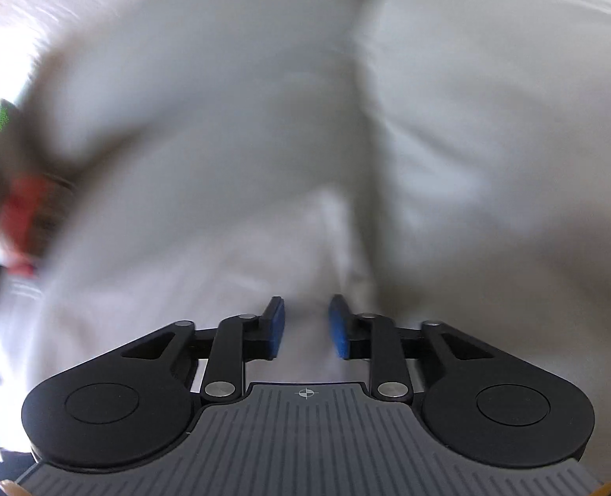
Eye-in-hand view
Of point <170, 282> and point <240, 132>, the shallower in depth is point <170, 282>.
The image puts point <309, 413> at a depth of 5cm.
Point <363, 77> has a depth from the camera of 24cm.
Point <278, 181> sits 22cm from the camera.
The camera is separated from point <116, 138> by 45cm.
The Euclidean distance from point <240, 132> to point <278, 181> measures 10cm.
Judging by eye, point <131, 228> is 30cm from the camera.
